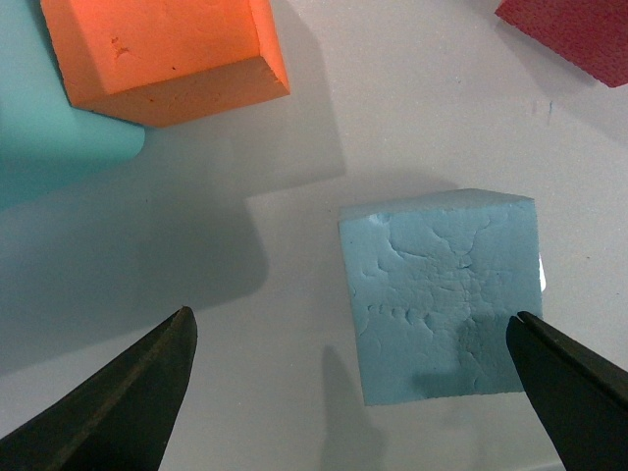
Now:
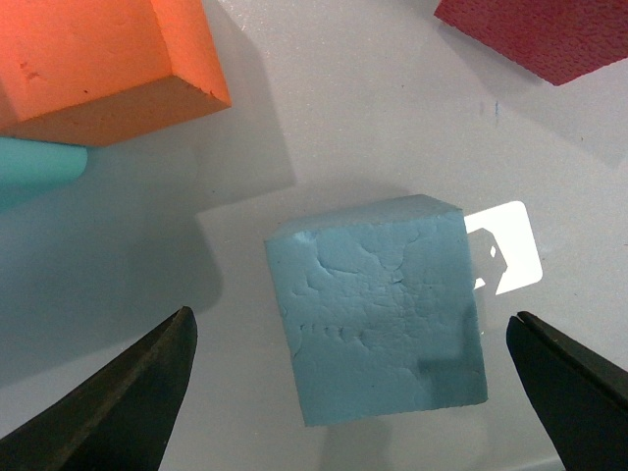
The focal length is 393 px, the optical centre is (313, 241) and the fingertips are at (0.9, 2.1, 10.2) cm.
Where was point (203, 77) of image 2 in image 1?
[275, 61]
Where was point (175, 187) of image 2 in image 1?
[226, 171]
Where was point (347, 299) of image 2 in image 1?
[415, 282]
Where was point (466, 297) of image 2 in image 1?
[532, 285]
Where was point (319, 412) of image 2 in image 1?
[380, 392]
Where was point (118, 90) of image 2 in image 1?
[205, 68]
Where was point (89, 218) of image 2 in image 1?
[139, 198]
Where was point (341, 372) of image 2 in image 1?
[405, 353]
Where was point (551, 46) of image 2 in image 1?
[617, 47]
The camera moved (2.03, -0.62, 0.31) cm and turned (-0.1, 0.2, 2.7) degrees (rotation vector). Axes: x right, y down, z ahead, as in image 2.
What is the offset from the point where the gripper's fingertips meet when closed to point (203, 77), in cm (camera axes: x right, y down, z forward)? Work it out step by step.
Same point in image 1: (275, 61)
Lens distortion: small
Without the rotation = (275, 61) rotated by (0.1, -0.2, -2.7) degrees = (265, 62)
Disparity in x = 265 - 203 = 62 px
Pixels from centre = 265 - 313 = -48 px
Depth = (focal length * move right - pixels from centre * move ahead) / disparity = (393 * 2.03 - (-48) * 0.31) / 62 = (797.79 - (-14.88)) / 62 = 812.67 / 62 = 13.1 cm
Right of the camera = (x - centre x) * depth / focal length = (203 - 313) * 13.1 / 393 = -3.7 cm
Down from the camera = (y - centre y) * depth / focal length = (77 - 241) * 13.1 / 393 = -5.5 cm
Offset = (right, down, depth) - fingertips = (-3.7, -5.5, 13.1) - (0.9, 2.1, 10.2) = (-4.6, -7.6, 2.9) cm
If I closed now, would that point be between the fingertips? no
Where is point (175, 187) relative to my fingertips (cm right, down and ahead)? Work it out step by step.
Same point in image 1: (226, 171)
Lens distortion: small
Without the rotation = (226, 171) rotated by (0.1, -0.2, -2.7) degrees = (221, 174)
Disparity in x = 221 - 175 = 46 px
Pixels from centre = 221 - 313 = -92 px
Depth = (focal length * move right - pixels from centre * move ahead) / disparity = (393 * 2.03 - (-92) * 0.31) / 46 = (797.79 - (-28.52)) / 46 = 826.31 / 46 = 18.0 cm
Right of the camera = (x - centre x) * depth / focal length = (175 - 313) * 18.0 / 393 = -6.3 cm
Down from the camera = (y - centre y) * depth / focal length = (187 - 241) * 18.0 / 393 = -2.5 cm
Offset = (right, down, depth) - fingertips = (-6.3, -2.5, 18.0) - (0.9, 2.1, 10.2) = (-7.2, -4.6, 7.8) cm
If I closed now, would that point be between the fingertips? no
